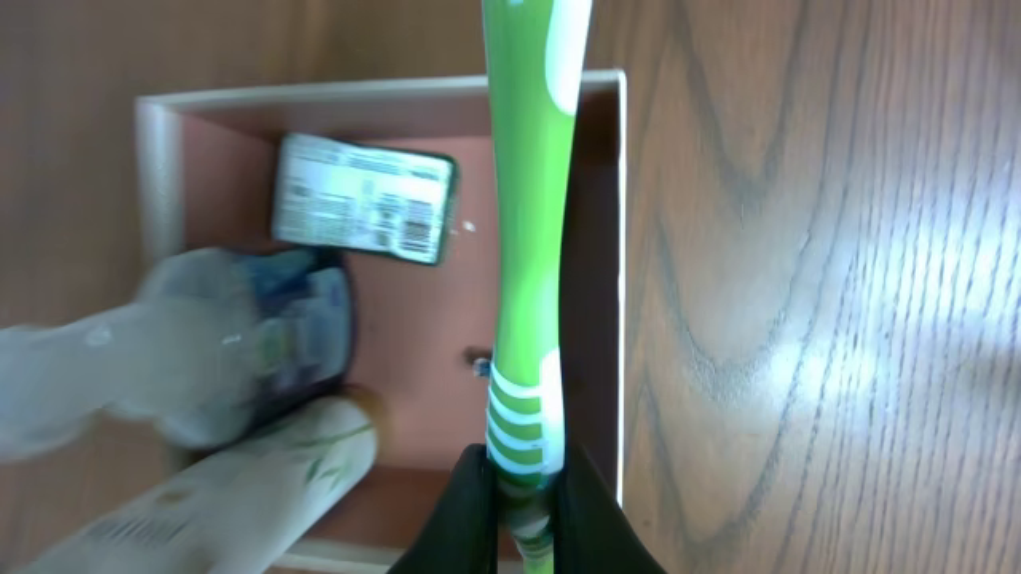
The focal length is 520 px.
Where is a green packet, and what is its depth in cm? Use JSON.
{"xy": [362, 196], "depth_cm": 25.9}
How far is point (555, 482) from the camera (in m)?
0.082
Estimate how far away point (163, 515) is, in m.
0.166
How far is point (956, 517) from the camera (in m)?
0.256
